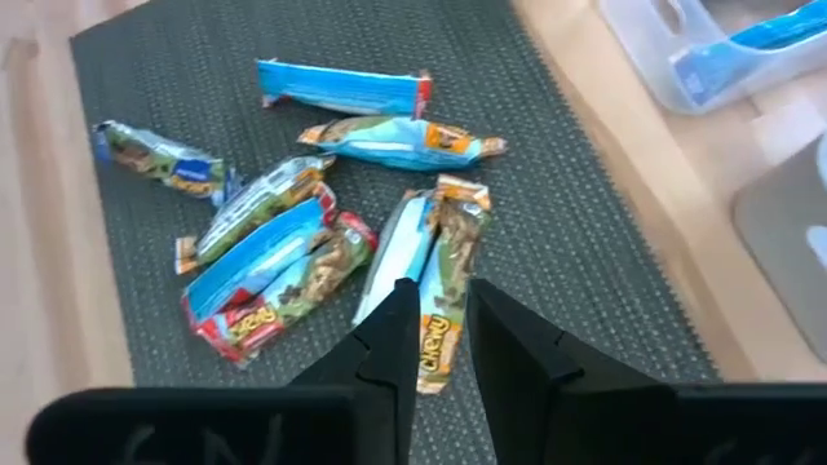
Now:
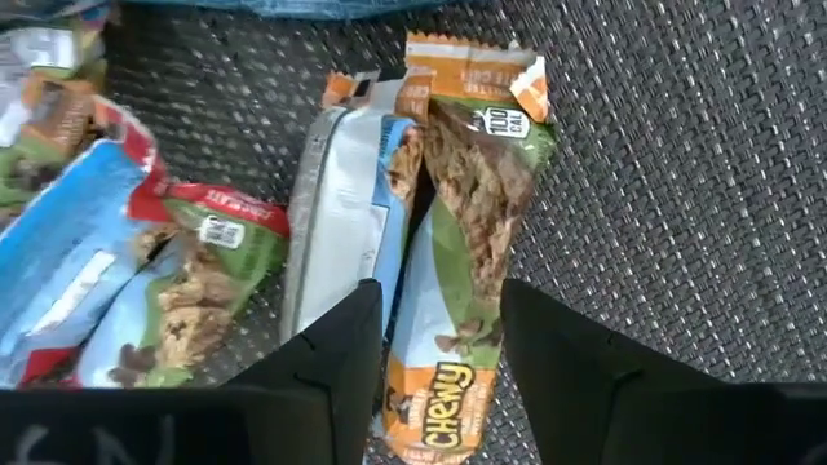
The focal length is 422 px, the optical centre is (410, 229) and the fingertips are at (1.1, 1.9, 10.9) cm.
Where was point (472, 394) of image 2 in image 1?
[448, 337]
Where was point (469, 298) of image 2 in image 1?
[451, 278]
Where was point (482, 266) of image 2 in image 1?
[457, 261]
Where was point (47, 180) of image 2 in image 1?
[281, 212]
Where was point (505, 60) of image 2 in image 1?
[473, 187]
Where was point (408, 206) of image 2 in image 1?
[431, 235]
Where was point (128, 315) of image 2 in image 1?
[295, 272]
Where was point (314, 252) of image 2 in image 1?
[389, 247]
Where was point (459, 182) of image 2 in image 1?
[452, 227]
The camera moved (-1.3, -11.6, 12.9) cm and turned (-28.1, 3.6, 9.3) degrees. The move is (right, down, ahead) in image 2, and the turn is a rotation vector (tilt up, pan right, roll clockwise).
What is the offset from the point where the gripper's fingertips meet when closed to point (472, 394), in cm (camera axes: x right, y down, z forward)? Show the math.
Same point in image 1: (448, 337)
Lens distortion: small
Without the rotation = (448, 337) rotated by (28.1, -3.6, -9.3) degrees = (421, 121)
Parallax in y = 121 - 394 = -273 px
Pixels from centre = 121 - 229 = -108 px
Depth = (focal length × move down - pixels from centre × move ahead) / parallax = (422 × (-11.6) - (-108) × 12.9) / (-273) = (-4895.2 - (-1393.2)) / (-273) = -3502 / (-273) = 12.8 cm
Right of the camera = (x - centre x) × depth / focal length = (472 - 410) × 12.8 / 422 = 1.9 cm
Down from the camera = (y - centre y) × depth / focal length = (394 - 229) × 12.8 / 422 = 5.0 cm
From the fingertips = (right, down, depth) - fingertips = (1.9, 5.0, 12.8) - (1.1, 1.9, 10.9) = (0.8, 3.1, 1.9) cm
Would the fingertips close on that exact spot? no
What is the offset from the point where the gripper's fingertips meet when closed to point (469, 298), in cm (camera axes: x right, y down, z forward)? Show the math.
Same point in image 1: (451, 278)
Lens distortion: small
Without the rotation = (451, 278) rotated by (28.1, -3.6, -9.3) degrees = (416, 58)
Parallax in y = 58 - 298 = -240 px
Pixels from centre = 58 - 229 = -171 px
Depth = (focal length × move down - pixels from centre × move ahead) / parallax = (422 × (-11.6) - (-171) × 12.9) / (-240) = (-4895.2 - (-2205.9)) / (-240) = -2689.3 / (-240) = 11.2 cm
Right of the camera = (x - centre x) × depth / focal length = (469 - 410) × 11.2 / 422 = 1.6 cm
Down from the camera = (y - centre y) × depth / focal length = (298 - 229) × 11.2 / 422 = 1.8 cm
From the fingertips = (right, down, depth) - fingertips = (1.6, 1.8, 11.2) - (1.1, 1.9, 10.9) = (0.5, -0.1, 0.3) cm
Would the fingertips close on that exact spot? yes
